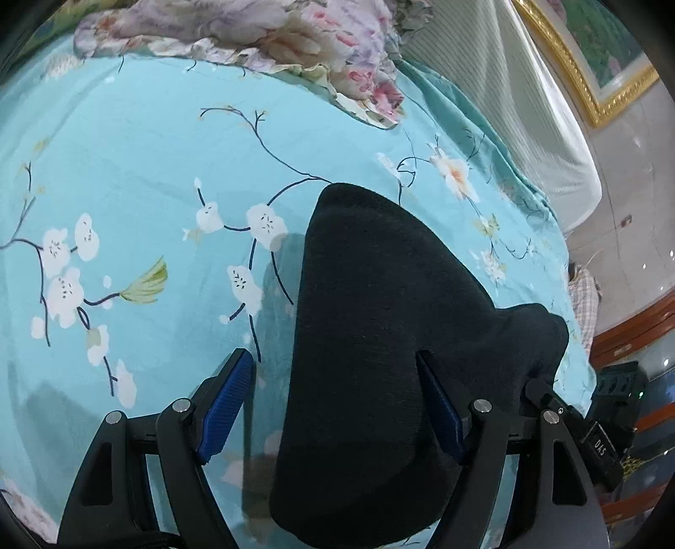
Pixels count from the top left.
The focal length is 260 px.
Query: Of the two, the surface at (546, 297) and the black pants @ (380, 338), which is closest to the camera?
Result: The black pants @ (380, 338).
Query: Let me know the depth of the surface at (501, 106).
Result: 35.8 centimetres.
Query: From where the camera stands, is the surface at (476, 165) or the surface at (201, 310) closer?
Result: The surface at (201, 310).
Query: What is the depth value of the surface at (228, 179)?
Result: 14.5 centimetres.
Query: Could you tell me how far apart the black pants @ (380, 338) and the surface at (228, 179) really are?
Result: 12.9 centimetres.
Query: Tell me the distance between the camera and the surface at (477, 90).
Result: 33.9 centimetres.
